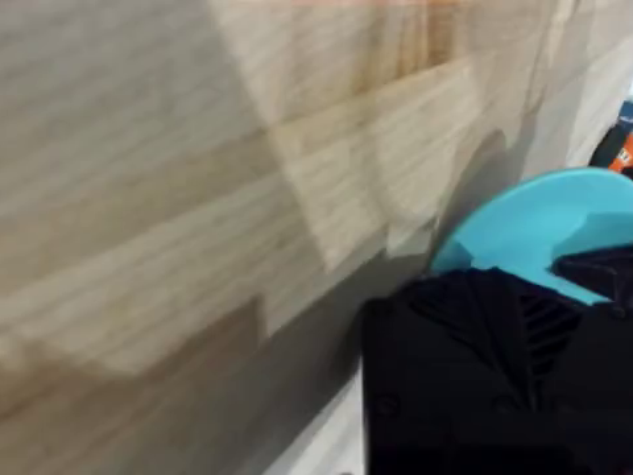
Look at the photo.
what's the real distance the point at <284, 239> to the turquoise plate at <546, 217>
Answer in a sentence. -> The distance is about 14.4 centimetres.
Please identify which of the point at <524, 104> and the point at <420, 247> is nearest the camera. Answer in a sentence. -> The point at <420, 247> is nearer.
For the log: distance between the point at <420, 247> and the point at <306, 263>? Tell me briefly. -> Close to 7.4 centimetres.
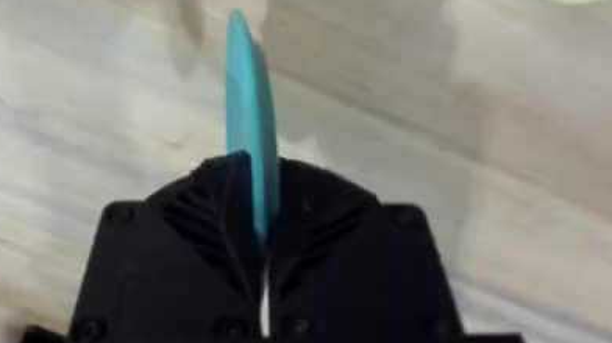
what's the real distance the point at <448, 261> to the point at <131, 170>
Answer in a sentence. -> The distance is about 23.3 centimetres.
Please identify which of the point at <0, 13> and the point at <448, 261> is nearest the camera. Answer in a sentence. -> The point at <0, 13> is nearer.
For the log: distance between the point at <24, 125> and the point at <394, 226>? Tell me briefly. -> Close to 30.7 centimetres.
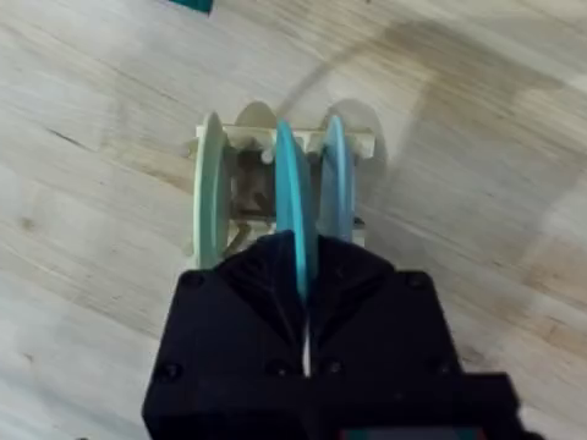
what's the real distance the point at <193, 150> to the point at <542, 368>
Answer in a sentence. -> The distance is about 31.8 centimetres.
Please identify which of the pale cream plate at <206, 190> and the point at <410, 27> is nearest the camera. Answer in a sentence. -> The pale cream plate at <206, 190> is nearer.
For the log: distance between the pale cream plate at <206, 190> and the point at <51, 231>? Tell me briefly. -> Close to 21.7 centimetres.
